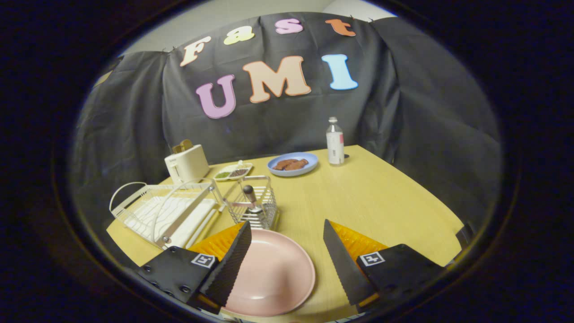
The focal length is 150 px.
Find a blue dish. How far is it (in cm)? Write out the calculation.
Location: (297, 156)
Edge pixels: (268, 167), (318, 161)
Size in pixels = sqrt((318 - 268)**2 + (167 - 161)**2) = 50 px
Real size ~ 20.5 cm
Distance from the camera = focal length * real size / size in pixels = 150 * 20.5 / 50 = 61.5 cm
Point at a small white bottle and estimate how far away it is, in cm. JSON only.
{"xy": [335, 142], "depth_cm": 51.2}
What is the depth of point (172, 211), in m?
0.340
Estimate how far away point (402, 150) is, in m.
0.733
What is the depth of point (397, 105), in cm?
64.8
